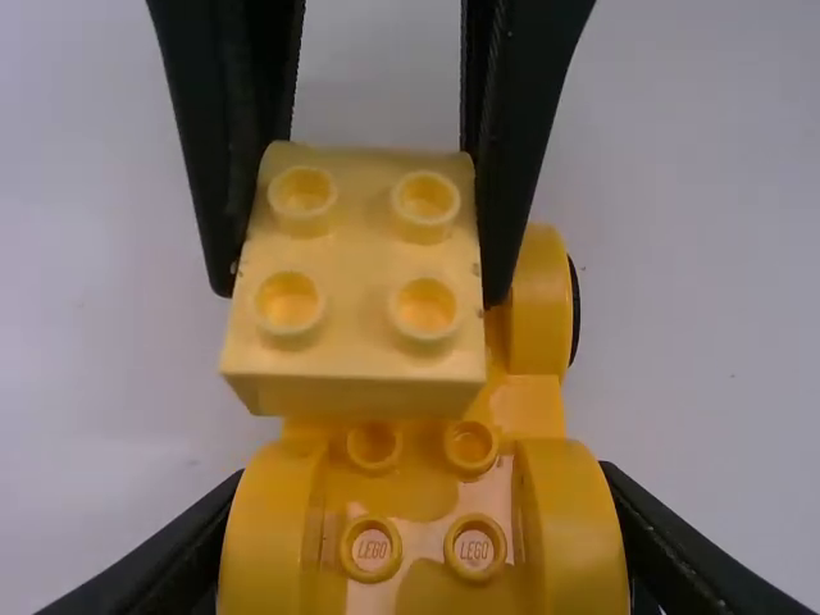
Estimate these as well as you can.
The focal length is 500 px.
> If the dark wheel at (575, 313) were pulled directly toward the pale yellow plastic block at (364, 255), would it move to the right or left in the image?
left
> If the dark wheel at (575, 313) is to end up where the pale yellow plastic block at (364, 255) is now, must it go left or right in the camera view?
left
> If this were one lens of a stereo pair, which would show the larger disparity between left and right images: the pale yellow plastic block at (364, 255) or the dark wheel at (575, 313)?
the pale yellow plastic block
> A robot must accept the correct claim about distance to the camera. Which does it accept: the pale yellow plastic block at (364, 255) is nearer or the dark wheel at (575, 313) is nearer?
the pale yellow plastic block is nearer
